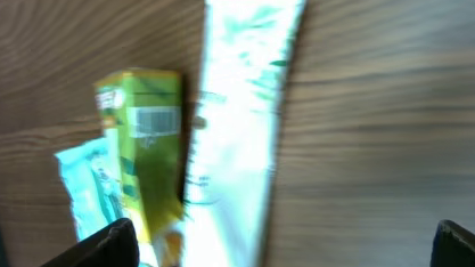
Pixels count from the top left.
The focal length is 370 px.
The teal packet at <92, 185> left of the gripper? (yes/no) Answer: Yes
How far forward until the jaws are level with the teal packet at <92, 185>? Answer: 0.165 meters
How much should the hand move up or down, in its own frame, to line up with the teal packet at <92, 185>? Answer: Down 0.108 meters
